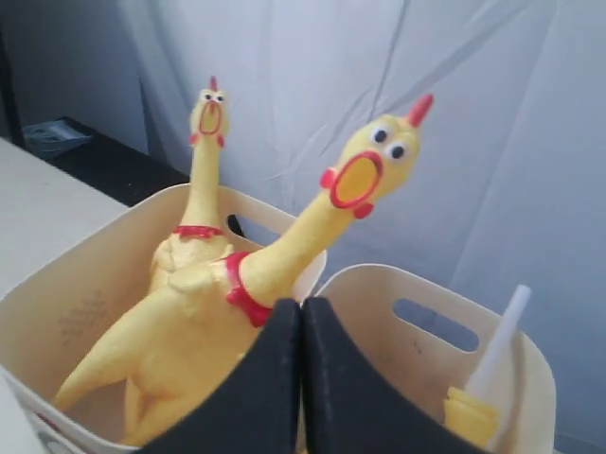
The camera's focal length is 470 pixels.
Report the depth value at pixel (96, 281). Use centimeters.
about 41.0 cm
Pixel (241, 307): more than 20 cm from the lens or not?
yep
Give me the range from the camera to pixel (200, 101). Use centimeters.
about 43.7 cm
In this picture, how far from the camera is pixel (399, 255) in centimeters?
about 61.4 cm
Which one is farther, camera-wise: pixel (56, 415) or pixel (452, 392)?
pixel (452, 392)
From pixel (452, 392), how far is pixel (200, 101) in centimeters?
about 32.5 cm
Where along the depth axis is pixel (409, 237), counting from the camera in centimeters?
about 59.0 cm
